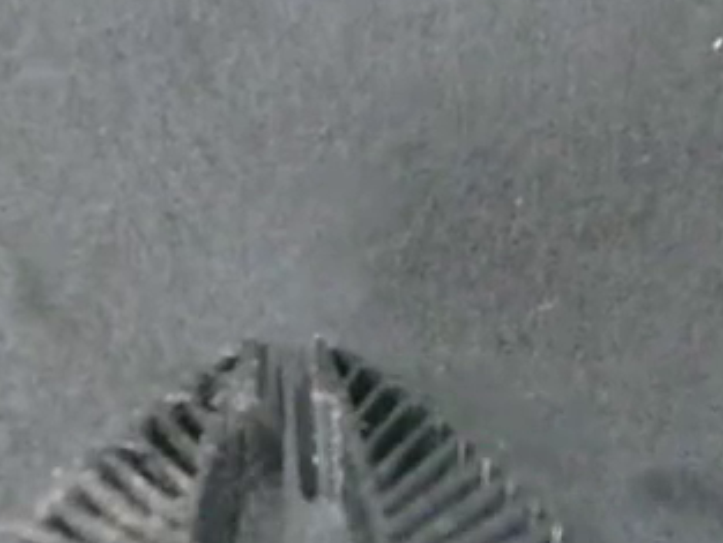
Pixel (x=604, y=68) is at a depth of 14.3 cm.
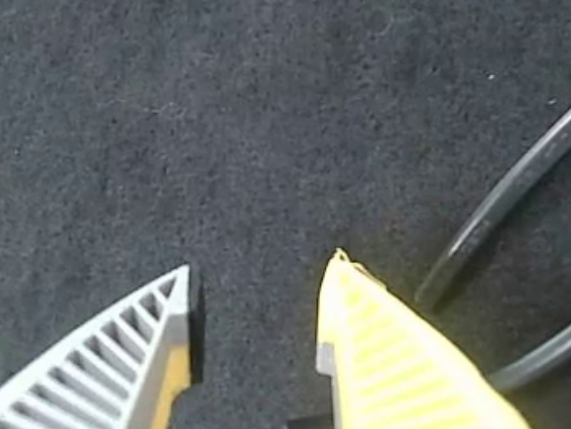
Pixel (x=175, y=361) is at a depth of 11.7 cm.
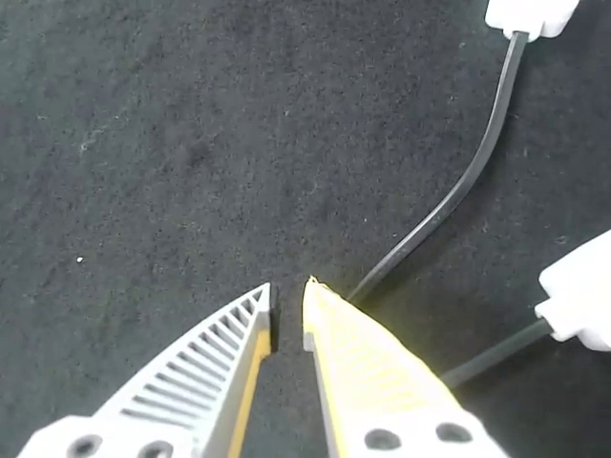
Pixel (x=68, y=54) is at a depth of 21.0 cm.
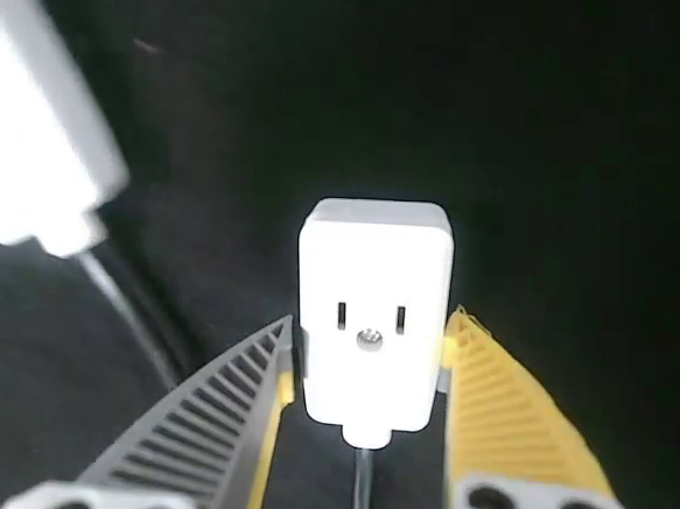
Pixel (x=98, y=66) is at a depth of 11.3 cm.
